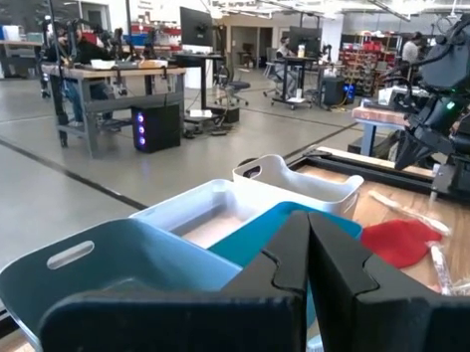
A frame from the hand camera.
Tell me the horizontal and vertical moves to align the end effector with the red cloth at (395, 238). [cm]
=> Right by 17.4 cm / down by 20.8 cm
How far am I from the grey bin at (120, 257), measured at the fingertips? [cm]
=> 34.6 cm
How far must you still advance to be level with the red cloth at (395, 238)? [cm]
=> 34.4 cm
